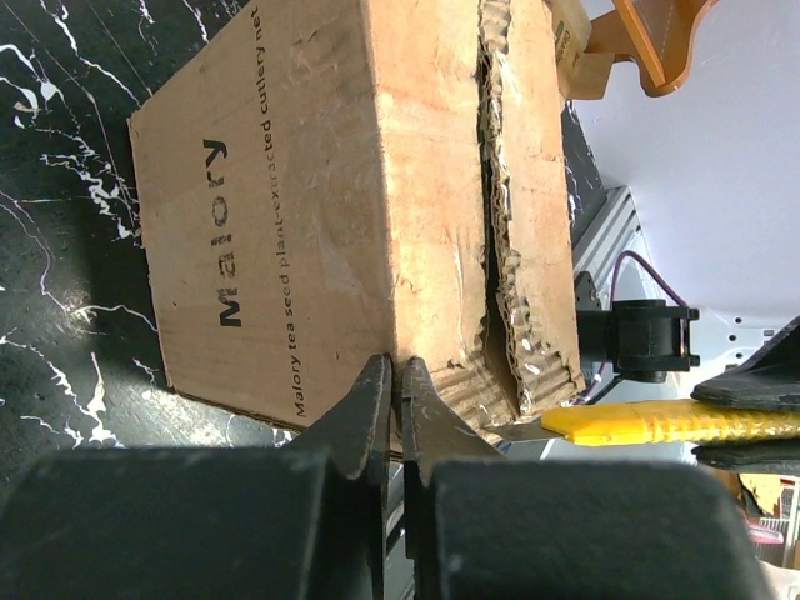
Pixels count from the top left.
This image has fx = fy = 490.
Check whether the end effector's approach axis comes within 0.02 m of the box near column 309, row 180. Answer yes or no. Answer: no
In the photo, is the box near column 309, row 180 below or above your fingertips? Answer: above
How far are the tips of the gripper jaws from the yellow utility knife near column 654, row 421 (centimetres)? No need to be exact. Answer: 8 cm
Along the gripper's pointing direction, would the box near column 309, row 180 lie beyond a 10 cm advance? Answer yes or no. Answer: no
